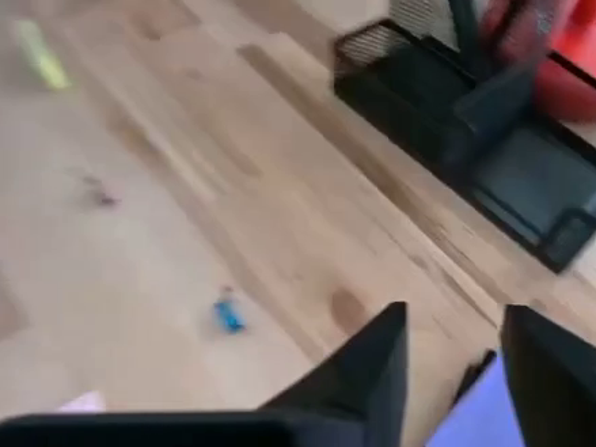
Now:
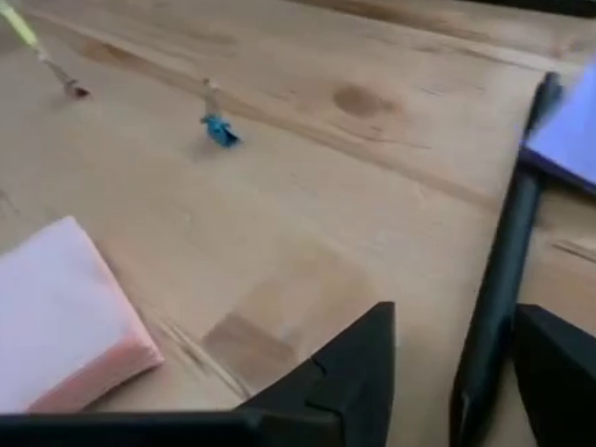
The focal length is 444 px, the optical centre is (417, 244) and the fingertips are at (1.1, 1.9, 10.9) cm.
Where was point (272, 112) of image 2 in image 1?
[277, 298]
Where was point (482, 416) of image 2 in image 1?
out of view
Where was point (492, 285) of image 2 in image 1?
out of view
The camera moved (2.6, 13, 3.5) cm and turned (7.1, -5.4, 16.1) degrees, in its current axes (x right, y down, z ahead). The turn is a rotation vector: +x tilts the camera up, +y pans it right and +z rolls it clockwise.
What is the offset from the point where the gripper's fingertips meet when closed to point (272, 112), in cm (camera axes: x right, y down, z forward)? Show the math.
In image 1: (277, 298)
Lens distortion: small
Without the rotation = (277, 298) rotated by (-7.1, 5.4, -16.1) degrees = (346, 384)
Disparity in y = 384 - 112 = 272 px
Pixels from centre = 384 - 244 = 140 px
Depth = (focal length * move down - pixels from centre * move ahead) / disparity = (444 * 13 - 140 * 3.5) / 272 = (5772 - 490) / 272 = 5282 / 272 = 19.4 cm
Right of the camera = (x - centre x) * depth / focal length = (272 - 417) * 19.4 / 444 = -6.3 cm
Down from the camera = (y - centre y) * depth / focal length = (112 - 244) * 19.4 / 444 = -5.8 cm
From the fingertips = (right, down, depth) - fingertips = (-6.3, -5.8, 19.4) - (1.1, 1.9, 10.9) = (-7.4, -7.7, 8.5) cm
Is that point where the fingertips would close? no
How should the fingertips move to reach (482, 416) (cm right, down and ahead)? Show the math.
In image 1: out of view, so can't triangulate
Depth by eye: about 9.8 cm
Right of the camera = (x - centre x) * depth / focal length = (482 - 417) * 9.8 / 444 = 1.4 cm
Down from the camera = (y - centre y) * depth / focal length = (416 - 244) * 9.8 / 444 = 3.8 cm
From the fingertips = (right, down, depth) - fingertips = (1.4, 3.8, 9.8) - (1.1, 1.9, 10.9) = (0.3, 1.9, -1.1) cm
Is that point where the fingertips would close? maybe
